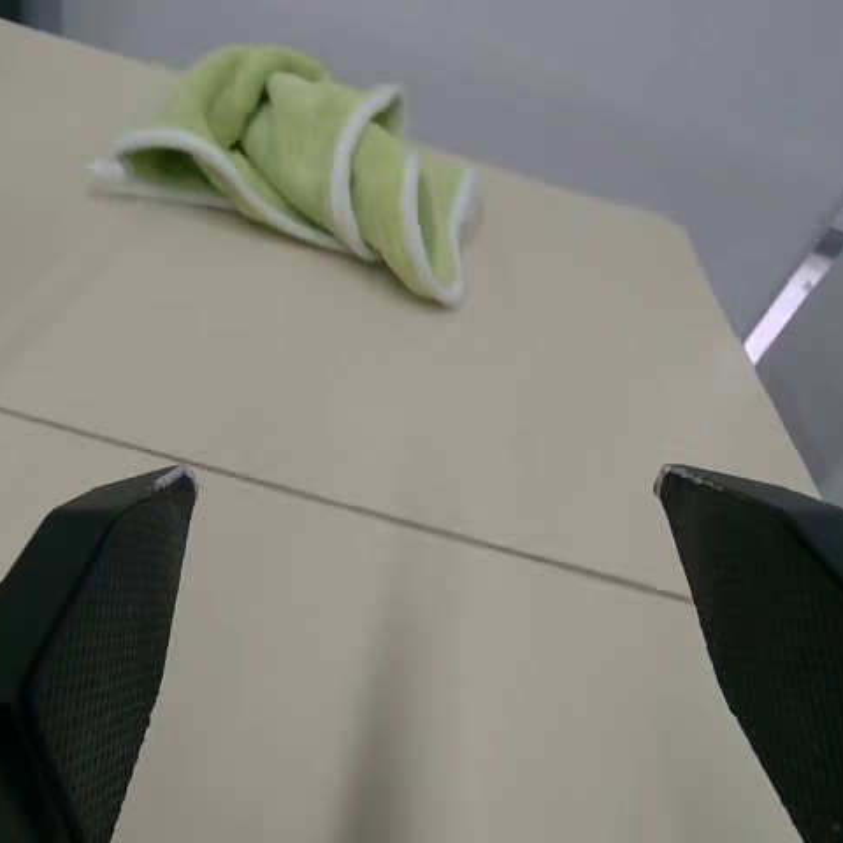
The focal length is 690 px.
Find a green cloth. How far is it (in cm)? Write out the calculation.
Location: (257, 136)
Edge pixels: (165, 107), (469, 211)
Size in pixels = sqrt((469 - 165)^2 + (211 - 107)^2) = 321 px
Physical size: about 17.2 cm
Depth = focal length * physical size / size in pixels = 690 * 17.2 / 321 = 37.0 cm
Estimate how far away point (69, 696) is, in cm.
6.1
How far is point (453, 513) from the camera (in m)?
0.249
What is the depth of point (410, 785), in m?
0.174
